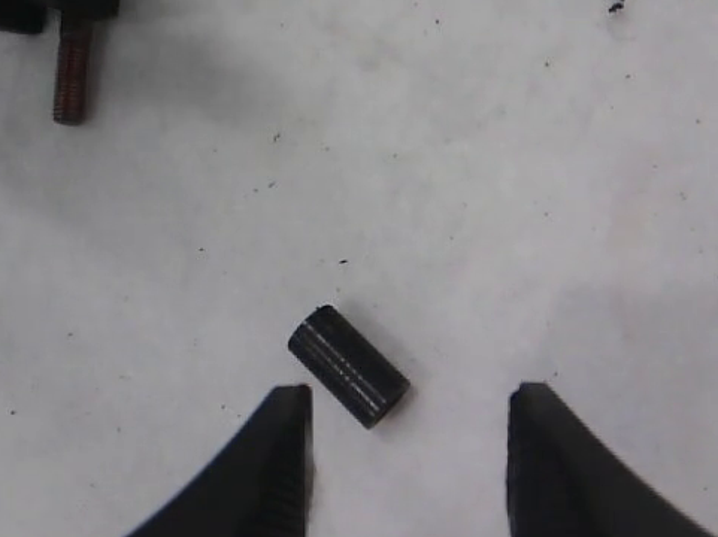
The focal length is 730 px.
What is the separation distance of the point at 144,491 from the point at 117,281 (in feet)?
0.215

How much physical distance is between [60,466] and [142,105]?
118 millimetres

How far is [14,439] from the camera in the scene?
247mm

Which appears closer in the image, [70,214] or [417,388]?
[417,388]

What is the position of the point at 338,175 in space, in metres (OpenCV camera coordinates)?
(-0.007, -0.029, 0.228)

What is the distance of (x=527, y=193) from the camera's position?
214mm

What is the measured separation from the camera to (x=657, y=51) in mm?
208

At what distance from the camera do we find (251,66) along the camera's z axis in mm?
237

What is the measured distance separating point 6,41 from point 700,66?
0.229 meters

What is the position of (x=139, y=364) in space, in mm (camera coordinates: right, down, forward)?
(-69, 30, 239)

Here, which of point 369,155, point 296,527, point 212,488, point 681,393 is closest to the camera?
point 212,488

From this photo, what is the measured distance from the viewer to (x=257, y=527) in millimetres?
84

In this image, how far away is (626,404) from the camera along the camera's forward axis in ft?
0.667

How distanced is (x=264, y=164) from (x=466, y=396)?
0.095 m

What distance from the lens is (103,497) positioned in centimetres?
23.8

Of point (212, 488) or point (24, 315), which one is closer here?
point (212, 488)

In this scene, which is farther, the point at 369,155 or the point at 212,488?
the point at 369,155

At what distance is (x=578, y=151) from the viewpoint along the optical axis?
0.211 metres

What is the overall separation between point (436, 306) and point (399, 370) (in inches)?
0.86

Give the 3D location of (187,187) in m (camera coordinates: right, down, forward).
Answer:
(-0.055, -0.027, 0.239)

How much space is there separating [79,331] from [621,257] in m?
0.171

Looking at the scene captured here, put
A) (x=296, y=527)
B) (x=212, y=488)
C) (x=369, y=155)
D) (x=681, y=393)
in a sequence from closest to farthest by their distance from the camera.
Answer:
(x=212, y=488) → (x=296, y=527) → (x=681, y=393) → (x=369, y=155)

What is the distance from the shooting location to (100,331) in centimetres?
24.2
